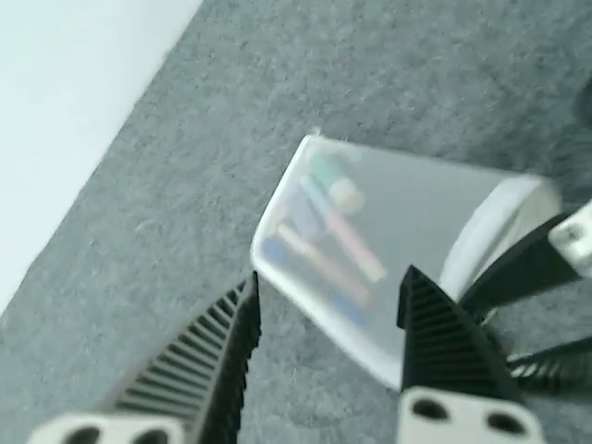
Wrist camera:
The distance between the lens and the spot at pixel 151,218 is 0.418 meters.
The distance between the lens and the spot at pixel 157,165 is 0.434 meters.
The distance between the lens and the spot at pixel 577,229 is 0.130 meters.
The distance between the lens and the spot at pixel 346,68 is 0.364 meters.
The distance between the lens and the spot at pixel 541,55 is 0.305 meters.
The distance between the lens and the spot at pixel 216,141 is 0.406 meters.
